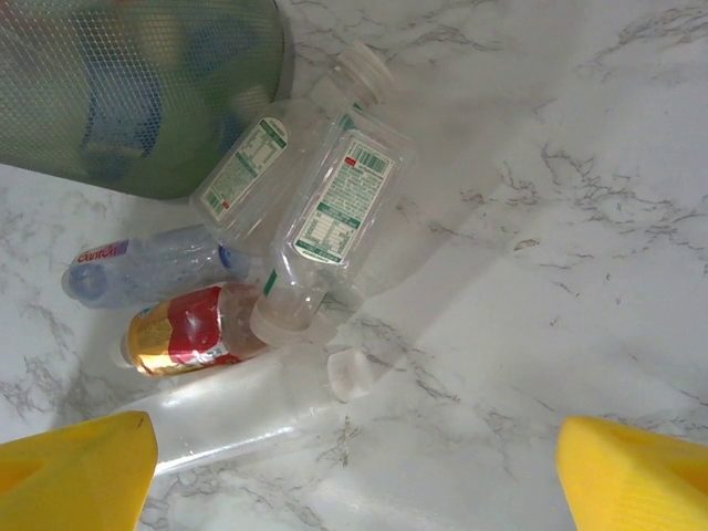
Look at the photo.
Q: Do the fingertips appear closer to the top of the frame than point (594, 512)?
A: yes
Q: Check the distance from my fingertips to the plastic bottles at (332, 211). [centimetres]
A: 17.1 cm
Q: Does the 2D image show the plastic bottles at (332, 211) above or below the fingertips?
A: above
